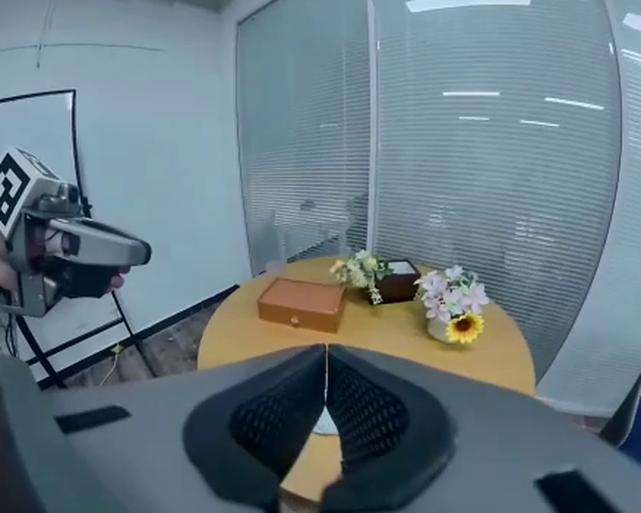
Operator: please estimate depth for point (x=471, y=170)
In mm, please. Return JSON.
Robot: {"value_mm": 779}
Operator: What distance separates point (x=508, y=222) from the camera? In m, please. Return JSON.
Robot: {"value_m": 0.760}
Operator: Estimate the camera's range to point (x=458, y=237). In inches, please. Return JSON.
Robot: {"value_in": 36.0}
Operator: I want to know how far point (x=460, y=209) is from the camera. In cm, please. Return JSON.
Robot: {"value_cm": 86.8}
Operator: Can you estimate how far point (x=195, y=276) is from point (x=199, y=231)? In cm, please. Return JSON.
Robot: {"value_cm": 37.4}
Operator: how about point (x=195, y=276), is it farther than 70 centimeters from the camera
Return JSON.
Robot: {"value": true}
